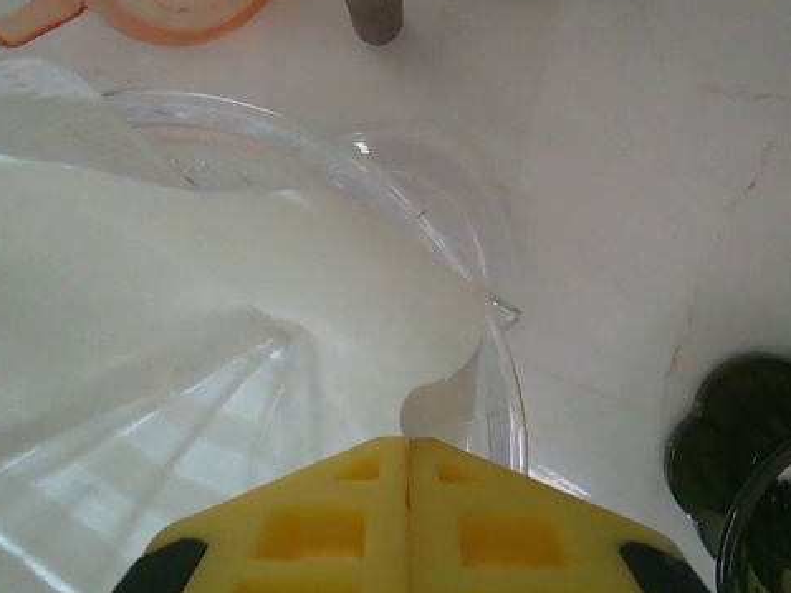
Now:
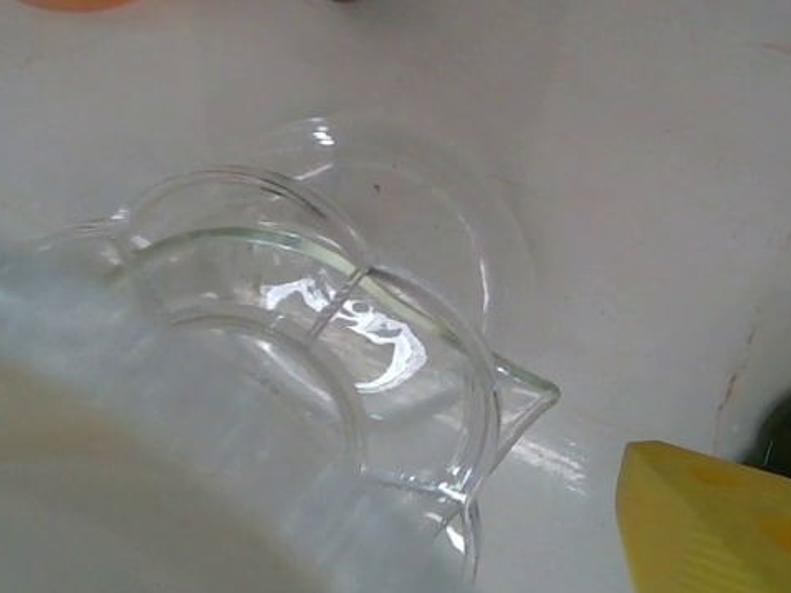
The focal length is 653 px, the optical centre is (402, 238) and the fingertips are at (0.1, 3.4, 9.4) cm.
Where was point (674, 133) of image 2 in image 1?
[629, 152]
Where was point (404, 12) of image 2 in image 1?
[423, 53]
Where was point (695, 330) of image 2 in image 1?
[646, 310]
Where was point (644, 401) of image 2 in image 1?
[605, 367]
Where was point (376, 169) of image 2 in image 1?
[400, 175]
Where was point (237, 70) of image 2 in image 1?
[293, 93]
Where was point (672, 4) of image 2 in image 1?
[628, 53]
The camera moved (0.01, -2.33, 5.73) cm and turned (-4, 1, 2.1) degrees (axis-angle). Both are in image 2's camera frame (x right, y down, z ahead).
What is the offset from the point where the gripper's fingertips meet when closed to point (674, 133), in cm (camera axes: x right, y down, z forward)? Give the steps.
Match in image 1: (629, 152)
Lens distortion: small
Without the rotation = (629, 152) rotated by (4, -1, -2.1) degrees = (615, 98)
Parallax in x = 615 - 674 = -59 px
Pixels from centre = 615 - 402 = 213 px
Depth = (focal length · move right - pixels from centre · move ahead) / parallax = (653 · 0.01 - 213 · 5.73) / (-59) = (6.53 - 1220.49) / (-59) = -1213.96 / (-59) = 20.6 cm
Right of the camera = (x - centre x) · depth / focal length = (674 - 402) · 20.6 / 653 = 8.6 cm
Down from the camera = (y - centre y) · depth / focal length = (133 - 238) · 20.6 / 653 = -3.3 cm
Offset = (right, down, depth) - fingertips = (8.6, -3.3, 20.6) - (0.1, 3.4, 9.4) = (8.5, -6.7, 11.2) cm
Between the fingers? no
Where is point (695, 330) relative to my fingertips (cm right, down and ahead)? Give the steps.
Match in image 1: (646, 310)
Lens distortion: small
Without the rotation = (646, 310) rotated by (4, -1, -2.1) degrees = (634, 255)
Parallax in y = 255 - 330 = -75 px
Pixels from centre = 255 - 238 = 17 px
Depth = (focal length · move down - pixels from centre · move ahead) / parallax = (653 · (-2.33) - 17 · 5.73) / (-75) = (-1521.49 - 97.41) / (-75) = -1618.9 / (-75) = 21.6 cm
Right of the camera = (x - centre x) · depth / focal length = (695 - 402) · 21.6 / 653 = 9.7 cm
Down from the camera = (y - centre y) · depth / focal length = (330 - 238) · 21.6 / 653 = 3.0 cm
Offset = (right, down, depth) - fingertips = (9.7, 3.0, 21.6) - (0.1, 3.4, 9.4) = (9.6, -0.4, 12.2) cm
Between the fingers? no
